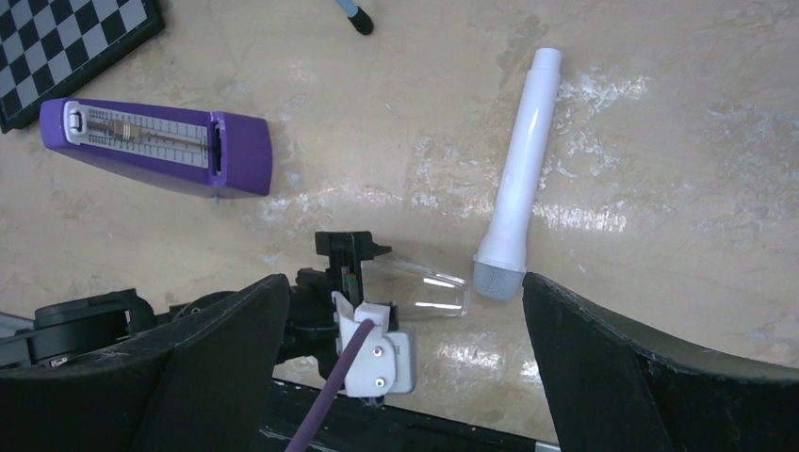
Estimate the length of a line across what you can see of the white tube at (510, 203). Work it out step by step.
Real size ≈ 23.2 cm
Edge pixels: (493, 298), (538, 49)
Apparent size = sqrt((538 - 493)^2 + (298 - 49)^2) = 253 px
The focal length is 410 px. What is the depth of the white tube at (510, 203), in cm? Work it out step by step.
Depth = focal length * real size / apparent size = 410 * 23.2 / 253 = 37.6 cm
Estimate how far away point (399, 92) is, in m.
0.439
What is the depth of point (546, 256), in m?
0.398
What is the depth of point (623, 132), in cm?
37.7
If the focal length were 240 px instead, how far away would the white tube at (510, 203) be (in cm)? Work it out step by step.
Depth = focal length * real size / apparent size = 240 * 23.2 / 253 = 22.0 cm
